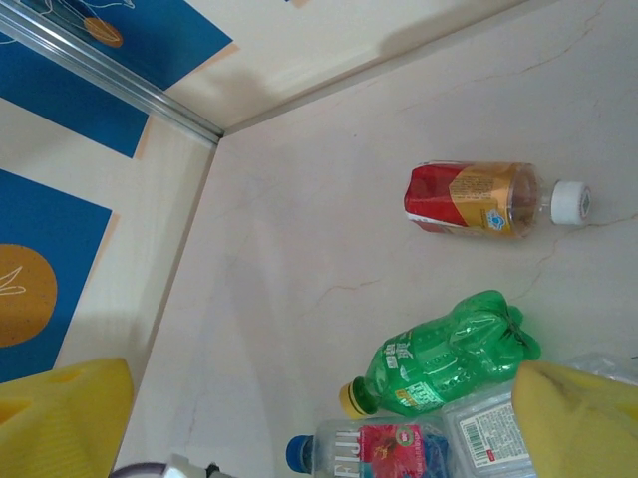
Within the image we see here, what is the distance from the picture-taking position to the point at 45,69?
25.58 inches

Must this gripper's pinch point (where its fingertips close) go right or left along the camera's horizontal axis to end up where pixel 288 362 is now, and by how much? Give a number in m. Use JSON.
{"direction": "left", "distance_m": 0.034}

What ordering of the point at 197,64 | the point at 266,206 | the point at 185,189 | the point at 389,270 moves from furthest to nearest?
the point at 185,189 > the point at 197,64 > the point at 266,206 > the point at 389,270

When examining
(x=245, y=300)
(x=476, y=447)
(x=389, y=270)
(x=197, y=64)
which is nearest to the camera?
(x=476, y=447)

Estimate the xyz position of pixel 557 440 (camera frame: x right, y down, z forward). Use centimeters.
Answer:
(4.8, 4.1, 7.8)

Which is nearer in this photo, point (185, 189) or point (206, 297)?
point (206, 297)

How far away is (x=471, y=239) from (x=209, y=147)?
26.37 inches

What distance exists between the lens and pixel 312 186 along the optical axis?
0.53 meters

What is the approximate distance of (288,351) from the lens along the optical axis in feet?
1.50

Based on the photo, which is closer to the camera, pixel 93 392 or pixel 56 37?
pixel 93 392

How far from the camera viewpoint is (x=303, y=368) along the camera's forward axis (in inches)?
16.99

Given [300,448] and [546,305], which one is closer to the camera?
[546,305]

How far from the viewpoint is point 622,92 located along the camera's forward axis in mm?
300

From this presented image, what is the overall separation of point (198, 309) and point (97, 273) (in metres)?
0.22

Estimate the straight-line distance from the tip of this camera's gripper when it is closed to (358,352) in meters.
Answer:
0.31

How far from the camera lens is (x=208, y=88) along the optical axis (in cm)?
71.2

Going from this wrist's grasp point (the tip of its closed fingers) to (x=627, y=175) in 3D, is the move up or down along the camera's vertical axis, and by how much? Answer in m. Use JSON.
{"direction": "up", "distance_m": 0.079}

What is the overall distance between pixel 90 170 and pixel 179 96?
219 mm

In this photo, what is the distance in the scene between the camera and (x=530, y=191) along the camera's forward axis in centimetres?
28.7

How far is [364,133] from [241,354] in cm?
32.8

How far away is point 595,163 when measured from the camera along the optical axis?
295 millimetres

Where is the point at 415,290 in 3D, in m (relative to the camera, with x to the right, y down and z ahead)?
(0.092, 0.048, 0.368)

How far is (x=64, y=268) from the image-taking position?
0.66 metres

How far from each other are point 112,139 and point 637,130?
0.76 m

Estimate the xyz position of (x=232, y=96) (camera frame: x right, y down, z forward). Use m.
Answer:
(-0.155, -0.263, 0.718)

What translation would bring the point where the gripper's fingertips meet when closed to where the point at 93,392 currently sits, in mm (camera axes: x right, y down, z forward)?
(-47, -2, -14)

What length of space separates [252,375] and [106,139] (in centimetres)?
52.2
